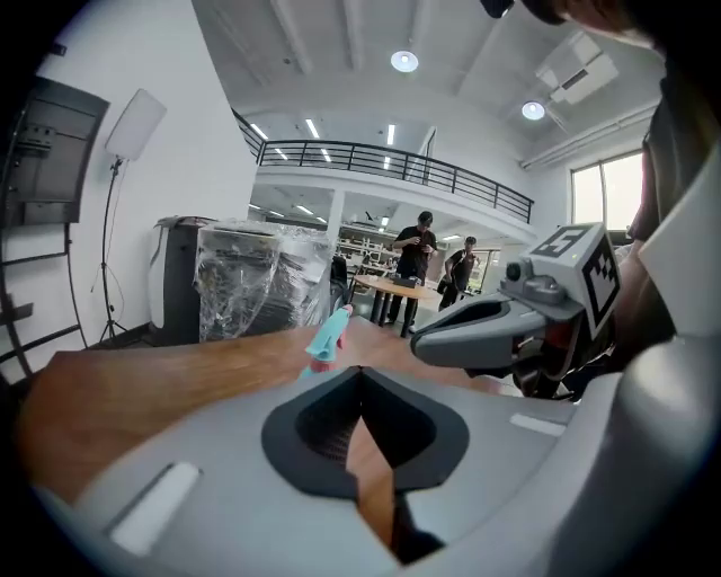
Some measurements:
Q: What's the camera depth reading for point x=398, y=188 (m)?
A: Around 3.37 metres
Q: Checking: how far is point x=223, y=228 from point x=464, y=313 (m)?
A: Around 0.76 metres
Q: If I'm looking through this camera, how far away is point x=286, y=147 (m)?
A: Around 3.42 metres
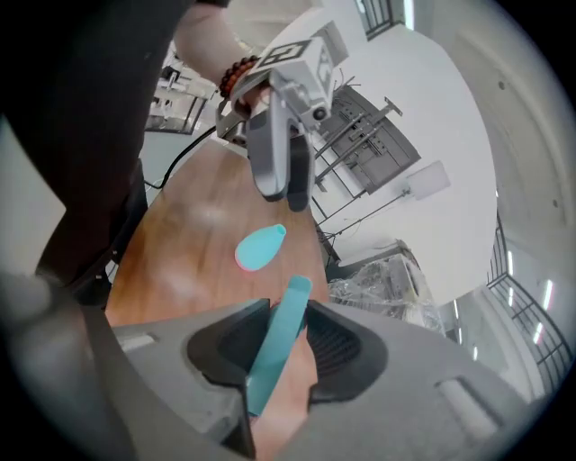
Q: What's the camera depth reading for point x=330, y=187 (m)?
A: Around 1.54 metres
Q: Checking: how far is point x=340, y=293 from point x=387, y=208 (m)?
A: Around 1.19 metres
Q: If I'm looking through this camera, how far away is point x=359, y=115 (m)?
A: Around 0.97 metres
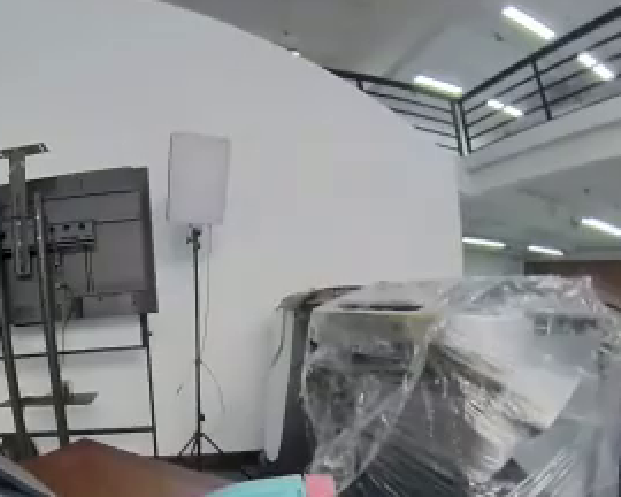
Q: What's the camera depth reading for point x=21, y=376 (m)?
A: Around 1.10 metres
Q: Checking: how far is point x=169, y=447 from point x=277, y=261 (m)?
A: Around 1.09 metres
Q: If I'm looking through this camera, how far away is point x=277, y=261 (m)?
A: Around 1.82 metres
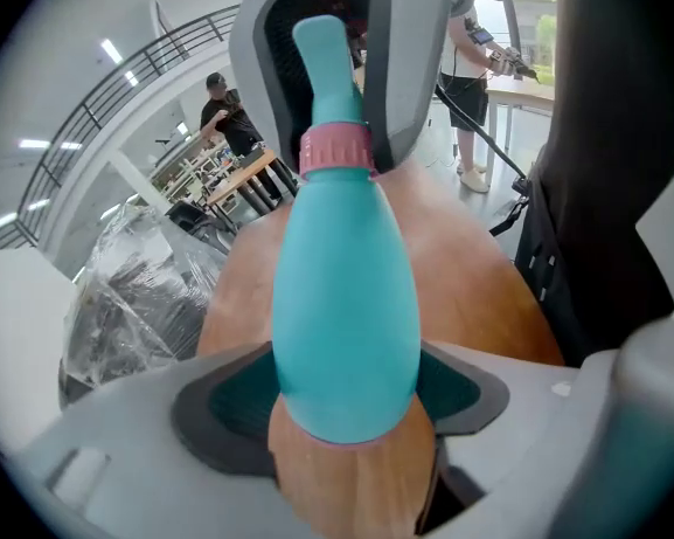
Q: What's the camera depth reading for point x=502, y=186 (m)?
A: Around 1.04 metres
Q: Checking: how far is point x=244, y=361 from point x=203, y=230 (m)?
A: Around 1.38 metres
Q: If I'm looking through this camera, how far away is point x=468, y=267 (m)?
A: Around 0.19 metres
